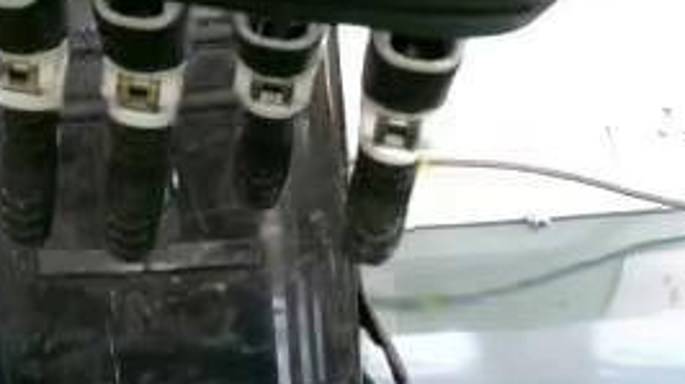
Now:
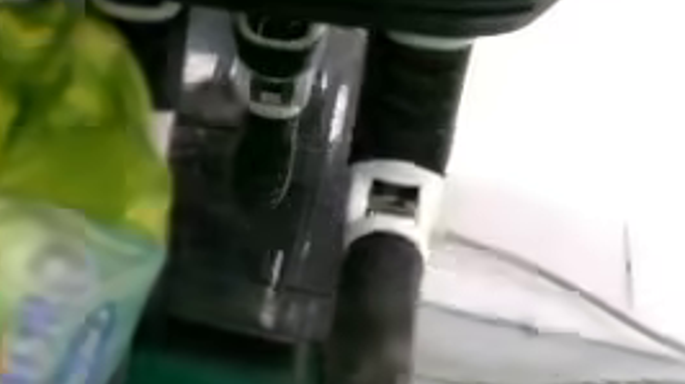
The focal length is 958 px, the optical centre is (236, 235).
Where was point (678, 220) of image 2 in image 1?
[645, 81]
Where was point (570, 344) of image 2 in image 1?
[573, 224]
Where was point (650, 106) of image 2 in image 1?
out of view
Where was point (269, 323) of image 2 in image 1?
out of view
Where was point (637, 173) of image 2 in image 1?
[594, 48]
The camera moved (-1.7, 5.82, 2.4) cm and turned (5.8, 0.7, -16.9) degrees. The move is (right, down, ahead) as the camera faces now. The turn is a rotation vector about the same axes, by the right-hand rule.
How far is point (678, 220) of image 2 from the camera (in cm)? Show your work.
In image 1: (645, 81)
Lens distortion: too large to triangulate
Estimated depth: about 69.1 cm
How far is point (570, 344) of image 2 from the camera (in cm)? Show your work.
In image 1: (573, 224)
Lens distortion: too large to triangulate
Estimated depth: about 67.6 cm
